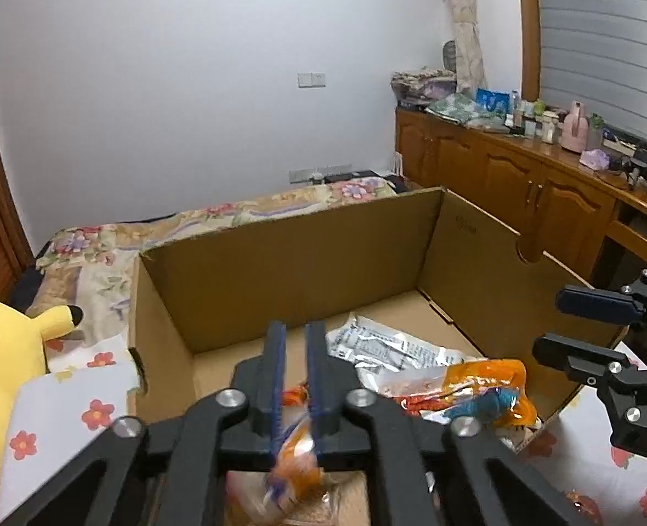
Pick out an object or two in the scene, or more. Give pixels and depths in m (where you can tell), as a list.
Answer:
- shiny blue packet (486, 402): 0.209 m
- open cardboard box (300, 259): 0.304 m
- blurred clear-and-orange pouch (294, 462)

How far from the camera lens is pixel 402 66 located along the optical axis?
6.229 ft

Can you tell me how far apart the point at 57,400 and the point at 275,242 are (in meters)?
0.277

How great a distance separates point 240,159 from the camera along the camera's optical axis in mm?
1875

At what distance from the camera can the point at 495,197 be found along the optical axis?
145.9 centimetres

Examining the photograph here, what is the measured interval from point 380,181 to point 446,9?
152.9 cm

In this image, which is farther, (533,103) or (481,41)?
(481,41)

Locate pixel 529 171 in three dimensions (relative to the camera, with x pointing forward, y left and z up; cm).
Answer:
(122.0, -90.1, 37.8)

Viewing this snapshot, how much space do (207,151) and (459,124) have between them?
1.395 m

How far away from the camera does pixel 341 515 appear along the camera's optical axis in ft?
0.608

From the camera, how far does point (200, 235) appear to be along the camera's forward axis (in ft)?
0.841

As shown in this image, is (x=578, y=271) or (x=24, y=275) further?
(x=578, y=271)

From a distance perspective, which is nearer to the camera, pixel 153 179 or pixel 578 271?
pixel 578 271

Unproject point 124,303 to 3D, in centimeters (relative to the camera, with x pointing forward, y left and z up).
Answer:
(77.5, 52.1, -11.4)

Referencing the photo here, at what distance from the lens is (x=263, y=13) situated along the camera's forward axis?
145.5 cm

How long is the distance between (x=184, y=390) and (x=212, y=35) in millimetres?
1835

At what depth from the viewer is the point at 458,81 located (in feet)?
5.578

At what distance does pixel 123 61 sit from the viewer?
4.285 feet
